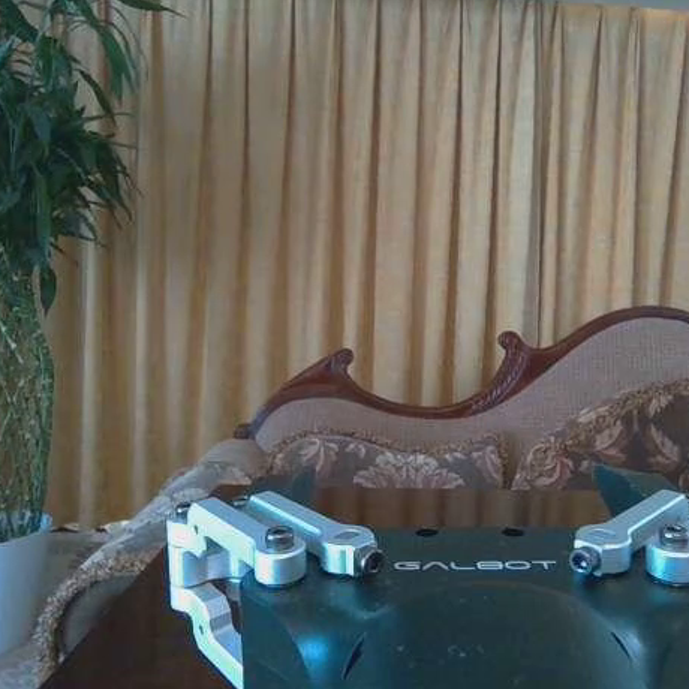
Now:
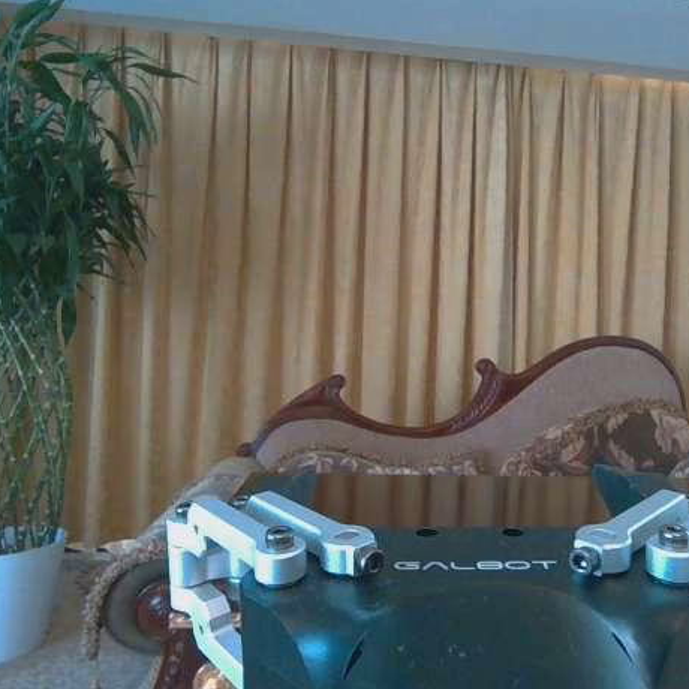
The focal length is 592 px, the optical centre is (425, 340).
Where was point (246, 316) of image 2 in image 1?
[247, 283]
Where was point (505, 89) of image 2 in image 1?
[534, 26]
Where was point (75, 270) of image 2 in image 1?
[46, 232]
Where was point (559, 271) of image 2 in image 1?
[591, 234]
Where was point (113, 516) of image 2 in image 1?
[110, 495]
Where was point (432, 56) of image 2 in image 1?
out of view
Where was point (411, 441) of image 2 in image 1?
[426, 423]
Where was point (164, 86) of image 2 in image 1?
[152, 25]
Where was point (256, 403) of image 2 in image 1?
[260, 378]
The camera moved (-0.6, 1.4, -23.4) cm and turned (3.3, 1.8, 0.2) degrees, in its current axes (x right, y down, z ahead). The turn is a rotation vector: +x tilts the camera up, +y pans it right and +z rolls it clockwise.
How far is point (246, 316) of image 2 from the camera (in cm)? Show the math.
Same point in image 1: (247, 283)
Lens distortion: small
Without the rotation = (247, 283) rotated by (-3.3, -1.8, -0.2) degrees = (227, 318)
Parallax in x = 227 - 246 = -19 px
Pixels from centre = 227 - 425 = -198 px
Depth = (focal length × move right - pixels from centre × move ahead) / parallax = (592 × (-0.6) - (-198) × (-23.4)) / (-19) = (-355.2 - 4633.2) / (-19) = -4988.4 / (-19) = 262.5 cm
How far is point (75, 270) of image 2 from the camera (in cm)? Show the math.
Same point in image 1: (46, 232)
Lens distortion: small
Without the rotation = (46, 232) rotated by (-3.3, -1.8, -0.2) degrees = (22, 266)
Parallax in x = 22 - 75 = -53 px
Pixels from centre = 22 - 425 = -403 px
Depth = (focal length × move right - pixels from centre × move ahead) / parallax = (592 × (-0.6) - (-403) × (-23.4)) / (-53) = (-355.2 - 9430.2) / (-53) = -9785.4 / (-53) = 184.6 cm
